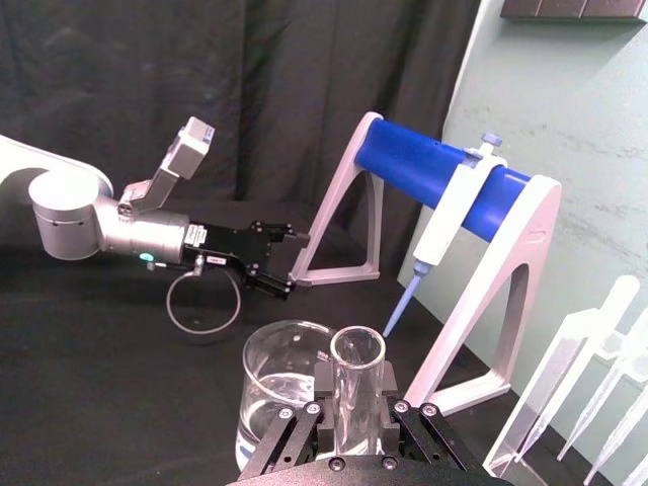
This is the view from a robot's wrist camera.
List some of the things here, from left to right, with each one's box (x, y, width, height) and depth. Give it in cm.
clear glass beaker: [236, 320, 99, 150]; 36.2 cm
white pipette: [515, 275, 125, 187]; 29.1 cm
white pipette: [558, 309, 90, 152]; 29.4 cm
white pipette: [583, 387, 65, 98]; 29.8 cm

